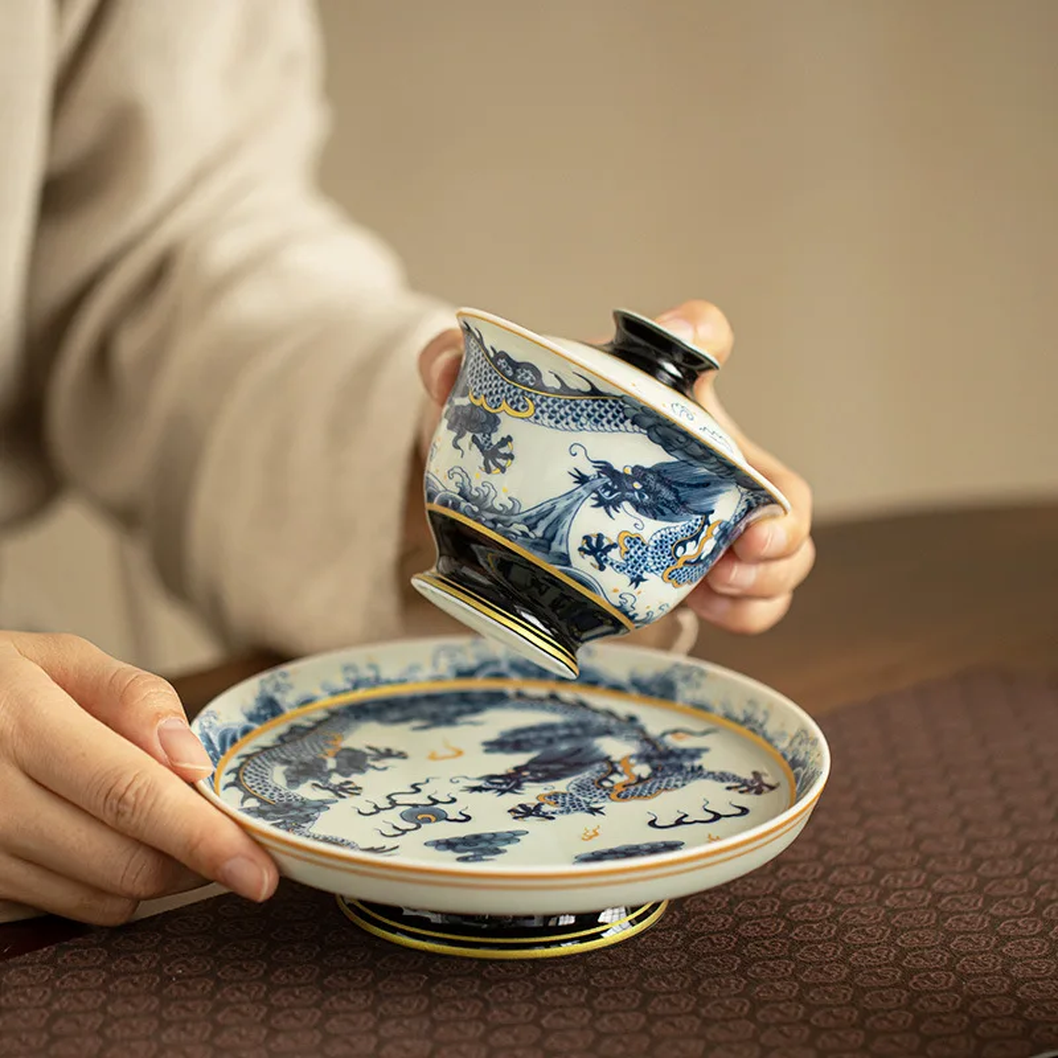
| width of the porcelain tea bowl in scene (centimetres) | 9.2 |
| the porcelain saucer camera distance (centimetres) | 55.6 |
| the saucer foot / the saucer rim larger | saucer rim |
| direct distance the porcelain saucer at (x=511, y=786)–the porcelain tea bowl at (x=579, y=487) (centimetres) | 8.7 |
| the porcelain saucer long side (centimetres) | 16.5 |
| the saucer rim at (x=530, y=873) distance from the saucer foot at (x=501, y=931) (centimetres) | 3.7 |
